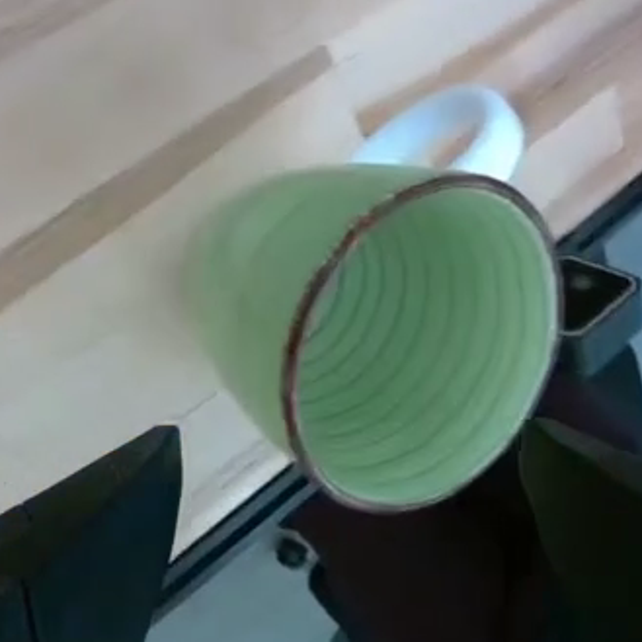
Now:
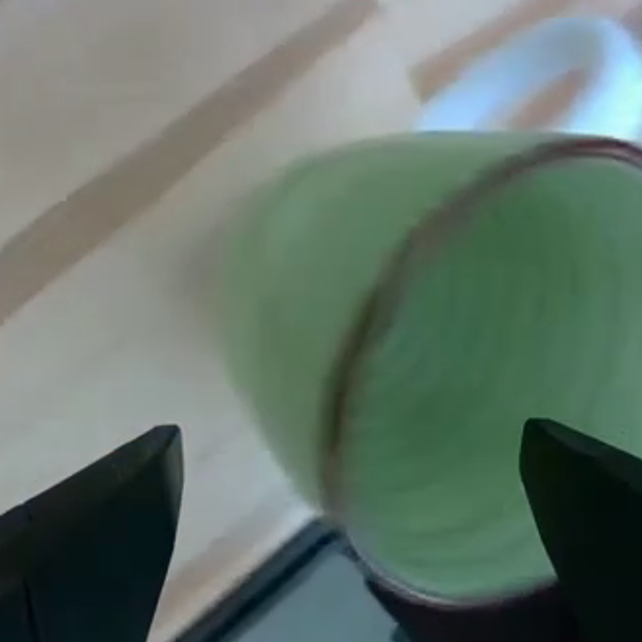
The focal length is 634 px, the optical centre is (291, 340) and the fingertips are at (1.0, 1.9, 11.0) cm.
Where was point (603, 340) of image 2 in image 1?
[490, 327]
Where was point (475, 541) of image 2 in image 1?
[391, 469]
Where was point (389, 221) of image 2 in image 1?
[321, 233]
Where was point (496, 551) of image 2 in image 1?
[406, 475]
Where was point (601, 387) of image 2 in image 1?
[485, 366]
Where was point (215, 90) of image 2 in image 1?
[197, 123]
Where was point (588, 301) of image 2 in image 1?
[479, 297]
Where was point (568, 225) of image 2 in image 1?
[462, 238]
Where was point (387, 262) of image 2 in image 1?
[320, 266]
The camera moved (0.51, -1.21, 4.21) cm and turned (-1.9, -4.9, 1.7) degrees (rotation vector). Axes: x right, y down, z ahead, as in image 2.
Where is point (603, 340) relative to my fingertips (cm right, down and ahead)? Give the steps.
Same point in image 1: (490, 327)
Lens distortion: small
With the camera's turn undone = (490, 327) rotated by (1.9, 4.9, -1.7) degrees = (551, 298)
Parallax in x = 551 - 603 = -52 px
Pixels from centre = 551 - 291 = 260 px
Depth = (focal length * move right - pixels from centre * move ahead) / parallax = (634 * 0.51 - 260 * 4.21) / (-52) = (323.34 - 1094.6) / (-52) = -771.26 / (-52) = 14.8 cm
Right of the camera = (x - centre x) * depth / focal length = (603 - 291) * 14.8 / 634 = 7.3 cm
Down from the camera = (y - centre y) * depth / focal length = (340 - 340) * 14.8 / 634 = 0.0 cm
Offset = (right, down, depth) - fingertips = (7.3, 0.0, 14.8) - (1.0, 1.9, 11.0) = (6.3, -1.9, 3.8) cm
Between the fingers? no
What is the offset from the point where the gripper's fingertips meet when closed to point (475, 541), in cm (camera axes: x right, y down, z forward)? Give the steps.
Same point in image 1: (391, 469)
Lens distortion: small
With the camera's turn undone = (391, 469) rotated by (1.9, 4.9, -1.7) degrees = (450, 445)
Parallax in y = 445 - 541 = -96 px
Pixels from centre = 445 - 340 = 105 px
Depth = (focal length * move down - pixels from centre * move ahead) / parallax = (634 * (-1.21) - 105 * 4.21) / (-96) = (-767.14 - 442.05) / (-96) = -1209.19 / (-96) = 12.6 cm
Right of the camera = (x - centre x) * depth / focal length = (475 - 291) * 12.6 / 634 = 3.7 cm
Down from the camera = (y - centre y) * depth / focal length = (541 - 340) * 12.6 / 634 = 4.0 cm
Offset = (right, down, depth) - fingertips = (3.7, 4.0, 12.6) - (1.0, 1.9, 11.0) = (2.7, 2.1, 1.6) cm
Between the fingers? no
